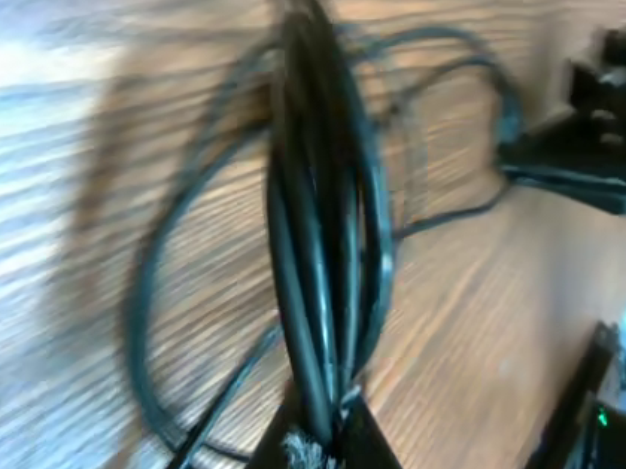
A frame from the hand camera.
- camera range to the spot at pixel (x=465, y=234): 29.0 cm.
- the spot at pixel (x=482, y=408) depth value: 32.0 cm.
- the spot at pixel (x=407, y=166) range from camera: 24.2 cm.
- the spot at pixel (x=109, y=15) depth estimate: 13.6 cm.
- depth to the spot at pixel (x=623, y=179): 27.2 cm.
- the spot at pixel (x=482, y=408) ↔ the spot at pixel (x=465, y=234) distance: 12.4 cm.
- d(the spot at pixel (x=459, y=369), the spot at pixel (x=407, y=166)): 13.6 cm.
